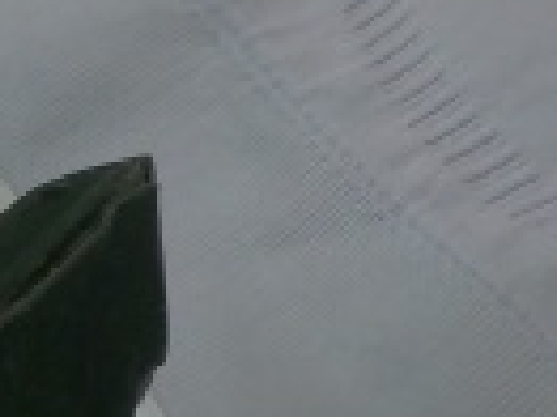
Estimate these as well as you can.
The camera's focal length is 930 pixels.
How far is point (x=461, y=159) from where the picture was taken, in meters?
about 0.186 meters
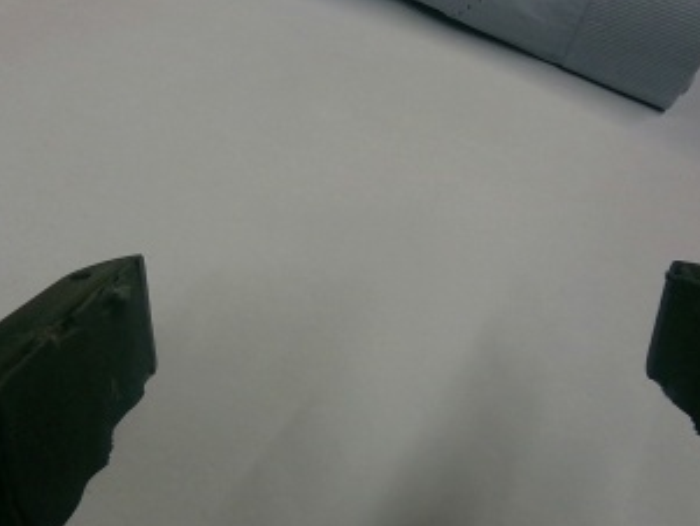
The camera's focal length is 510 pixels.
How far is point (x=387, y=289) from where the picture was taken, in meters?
about 0.163 meters
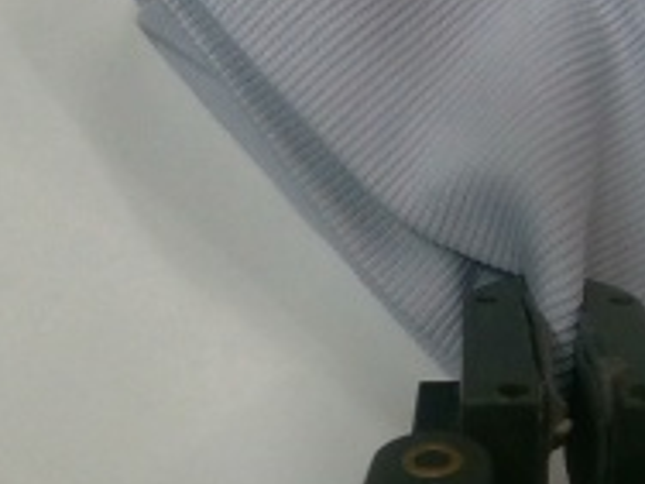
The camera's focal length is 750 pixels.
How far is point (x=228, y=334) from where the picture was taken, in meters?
about 0.138 meters
